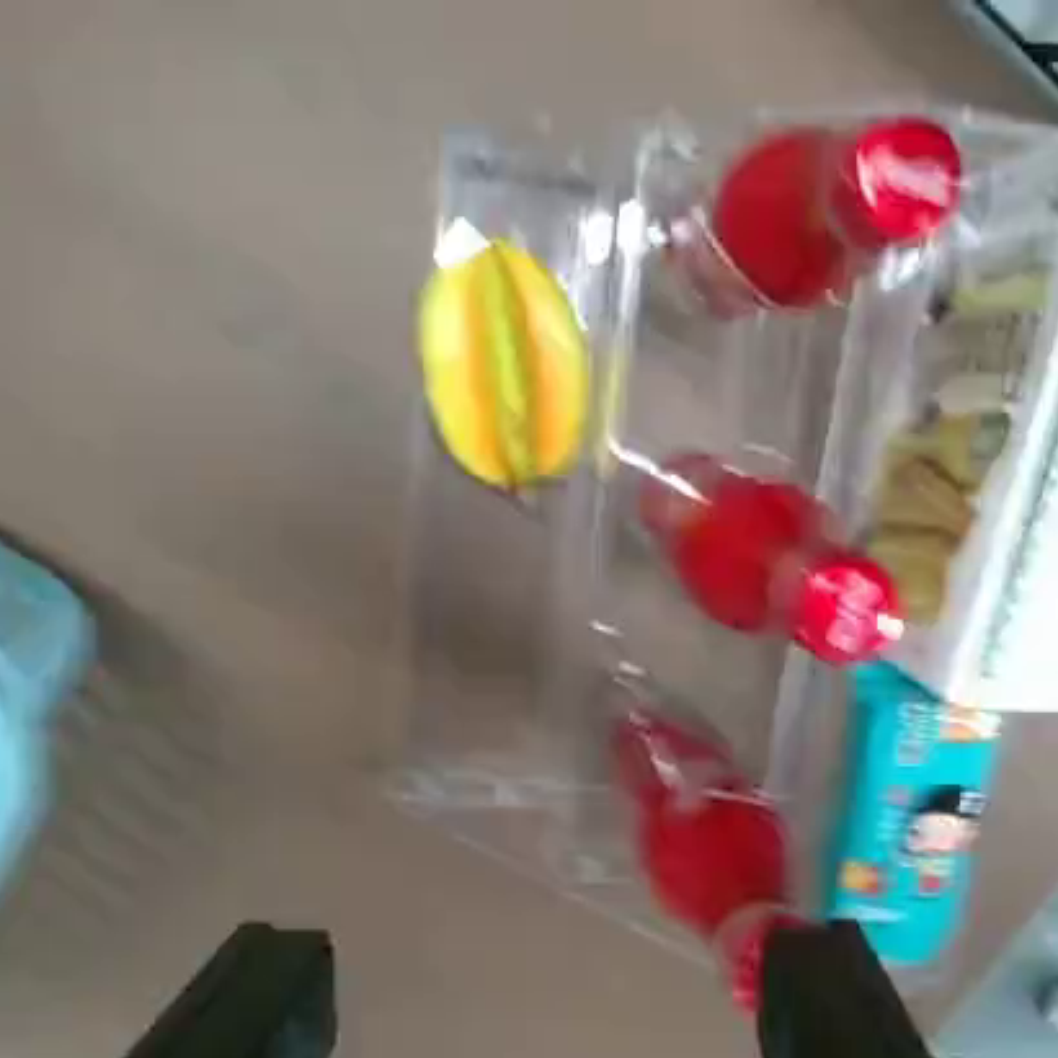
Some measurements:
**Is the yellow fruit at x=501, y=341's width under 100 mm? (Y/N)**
Y

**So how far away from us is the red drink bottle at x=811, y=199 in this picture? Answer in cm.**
26.5 cm

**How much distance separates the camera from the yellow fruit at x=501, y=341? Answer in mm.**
407 mm

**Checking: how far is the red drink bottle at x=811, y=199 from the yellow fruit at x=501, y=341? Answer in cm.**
17.3 cm

